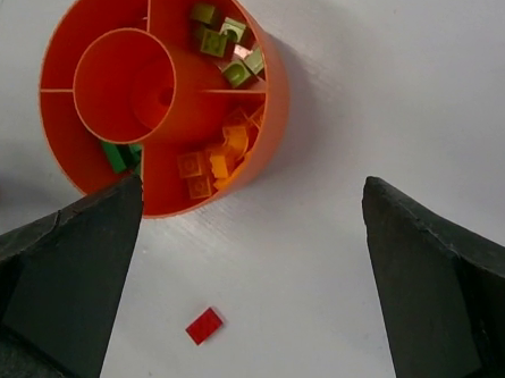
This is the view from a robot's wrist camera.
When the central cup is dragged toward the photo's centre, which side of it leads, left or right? Right.
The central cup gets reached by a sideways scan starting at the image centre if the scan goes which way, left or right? Left.
